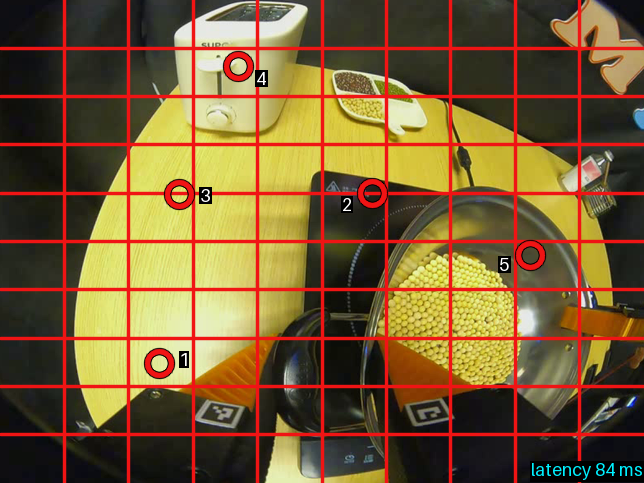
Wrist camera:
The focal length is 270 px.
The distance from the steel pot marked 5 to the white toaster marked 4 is 36 centimetres.
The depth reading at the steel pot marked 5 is 20 centimetres.
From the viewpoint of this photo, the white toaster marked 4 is 19 centimetres away.
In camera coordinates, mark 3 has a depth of 24 centimetres.
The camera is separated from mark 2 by 24 centimetres.
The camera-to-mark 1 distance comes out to 18 centimetres.
